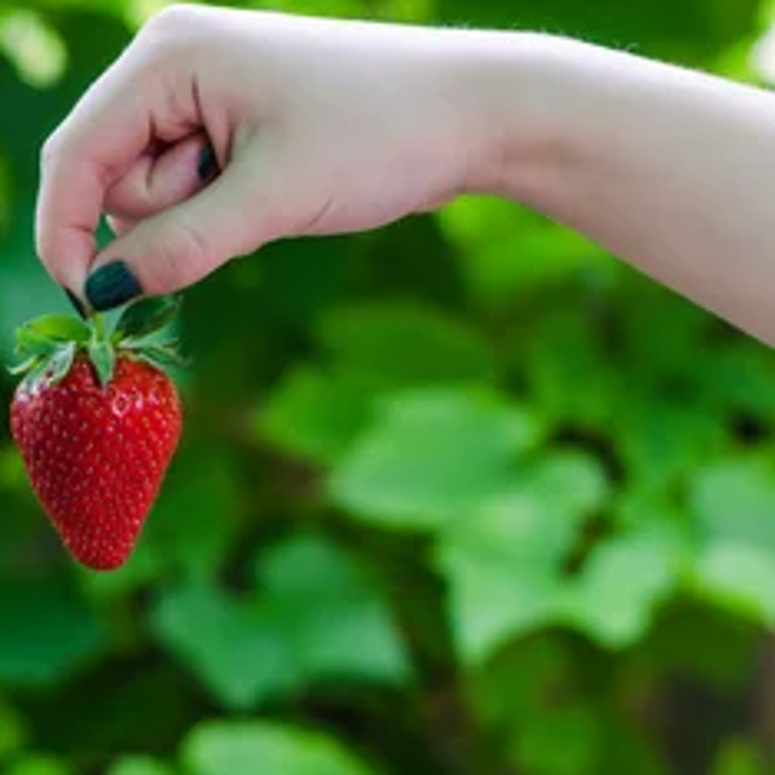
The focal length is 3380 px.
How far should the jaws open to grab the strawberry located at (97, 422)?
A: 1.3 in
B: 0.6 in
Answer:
A
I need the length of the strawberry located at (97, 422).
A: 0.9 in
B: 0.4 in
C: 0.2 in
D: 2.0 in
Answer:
D
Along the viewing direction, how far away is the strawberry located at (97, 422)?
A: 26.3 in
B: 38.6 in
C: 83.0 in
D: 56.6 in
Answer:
A
